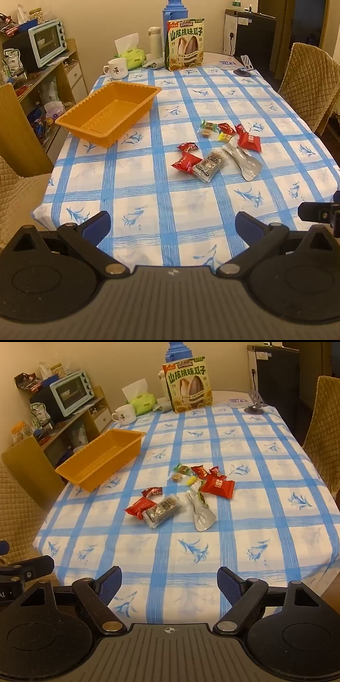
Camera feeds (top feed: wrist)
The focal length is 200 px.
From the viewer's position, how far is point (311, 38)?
2725 mm

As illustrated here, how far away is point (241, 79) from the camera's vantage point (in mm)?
750

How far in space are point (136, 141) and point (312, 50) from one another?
1096 millimetres

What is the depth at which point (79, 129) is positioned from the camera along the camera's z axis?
0.44 metres

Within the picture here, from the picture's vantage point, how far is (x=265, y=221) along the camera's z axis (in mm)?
337

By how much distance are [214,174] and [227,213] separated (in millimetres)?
96

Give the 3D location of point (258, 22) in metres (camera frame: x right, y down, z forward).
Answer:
(0.578, -0.967, 0.911)

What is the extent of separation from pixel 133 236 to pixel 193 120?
365mm

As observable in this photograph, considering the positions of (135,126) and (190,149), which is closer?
(190,149)

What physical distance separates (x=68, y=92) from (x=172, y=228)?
4.466ft

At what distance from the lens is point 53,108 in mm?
1100

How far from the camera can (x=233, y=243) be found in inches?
12.40

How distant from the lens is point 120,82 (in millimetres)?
610

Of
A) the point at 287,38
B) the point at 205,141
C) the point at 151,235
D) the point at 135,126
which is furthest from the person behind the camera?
the point at 287,38

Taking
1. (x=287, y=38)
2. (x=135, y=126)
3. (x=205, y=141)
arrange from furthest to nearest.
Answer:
(x=287, y=38)
(x=135, y=126)
(x=205, y=141)

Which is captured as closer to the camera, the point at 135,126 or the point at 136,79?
the point at 135,126

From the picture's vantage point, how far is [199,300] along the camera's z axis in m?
0.05

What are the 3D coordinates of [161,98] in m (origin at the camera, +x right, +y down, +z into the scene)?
(-0.030, -0.245, 0.641)

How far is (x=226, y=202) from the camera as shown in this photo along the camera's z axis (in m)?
0.37

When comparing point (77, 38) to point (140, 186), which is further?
point (77, 38)

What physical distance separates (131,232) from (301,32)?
4836mm

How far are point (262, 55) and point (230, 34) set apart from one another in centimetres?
27.4

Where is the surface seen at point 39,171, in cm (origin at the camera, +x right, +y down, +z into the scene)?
(-79.9, 1.0, 101.0)
